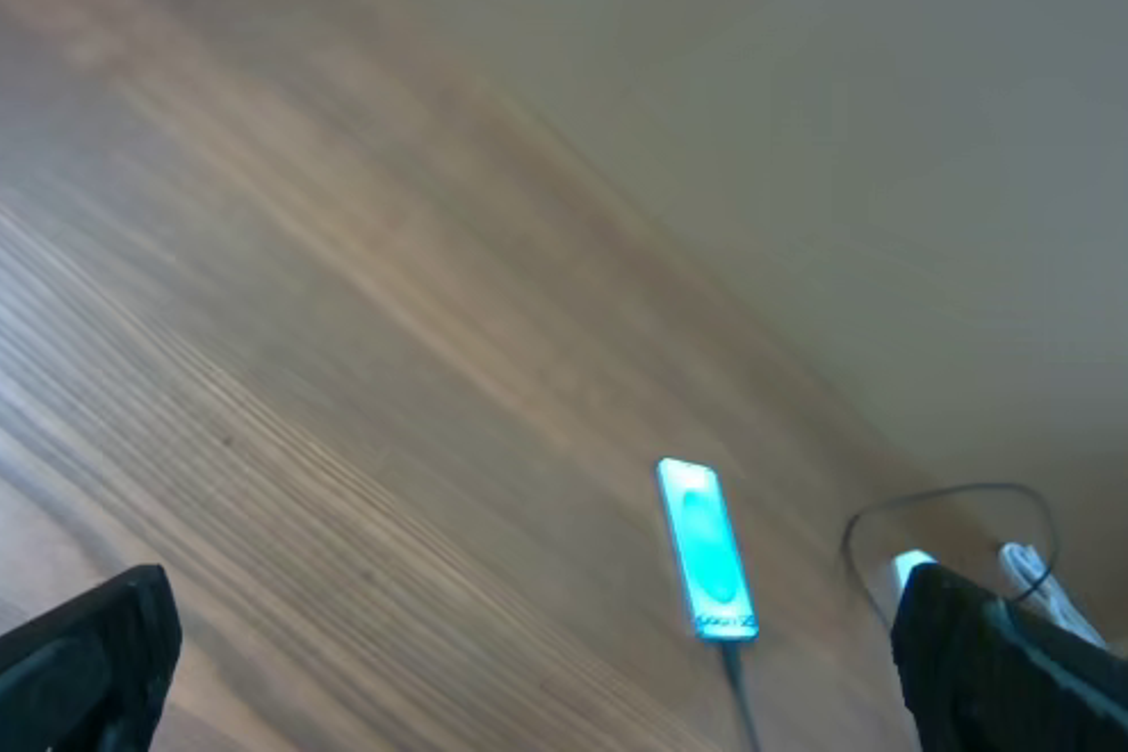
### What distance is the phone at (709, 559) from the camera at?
58.7 centimetres

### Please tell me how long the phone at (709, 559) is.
14.4 centimetres

